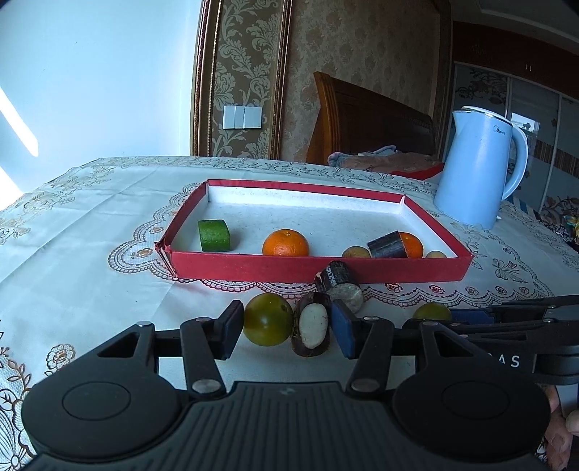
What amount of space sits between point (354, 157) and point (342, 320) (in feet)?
4.078

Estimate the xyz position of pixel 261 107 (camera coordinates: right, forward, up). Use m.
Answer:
(-0.104, 1.004, 0.544)

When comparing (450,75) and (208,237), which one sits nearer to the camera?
(208,237)

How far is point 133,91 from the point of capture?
0.692 m

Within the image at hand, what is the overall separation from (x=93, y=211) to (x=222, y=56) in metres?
0.774

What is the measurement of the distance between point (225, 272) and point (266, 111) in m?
0.986

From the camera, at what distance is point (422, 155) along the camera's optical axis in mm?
1793

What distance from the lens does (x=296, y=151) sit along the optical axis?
1302mm

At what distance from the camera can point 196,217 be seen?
32.2cm

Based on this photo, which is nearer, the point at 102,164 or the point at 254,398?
the point at 254,398

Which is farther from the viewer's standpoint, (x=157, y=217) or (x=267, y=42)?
(x=267, y=42)

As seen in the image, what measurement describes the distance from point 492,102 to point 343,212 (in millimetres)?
3656

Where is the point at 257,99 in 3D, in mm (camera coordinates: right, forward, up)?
(-117, 976, 565)

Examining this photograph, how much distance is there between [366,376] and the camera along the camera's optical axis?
63 mm

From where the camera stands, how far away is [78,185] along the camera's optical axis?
16.86 inches

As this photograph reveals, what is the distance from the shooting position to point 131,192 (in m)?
0.406

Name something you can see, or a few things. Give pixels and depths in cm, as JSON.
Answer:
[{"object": "orange tangerine", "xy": [286, 244], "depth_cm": 24.2}, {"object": "green cucumber chunk", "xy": [214, 236], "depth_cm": 25.8}, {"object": "pale blue electric kettle", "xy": [478, 170], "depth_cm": 41.2}, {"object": "white embroidered tablecloth", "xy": [91, 232], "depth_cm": 28.1}, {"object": "round dark-green fruit", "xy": [268, 319], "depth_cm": 14.6}, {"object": "small yellowish fruit", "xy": [355, 252], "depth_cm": 25.4}]

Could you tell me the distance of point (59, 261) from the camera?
0.722 ft
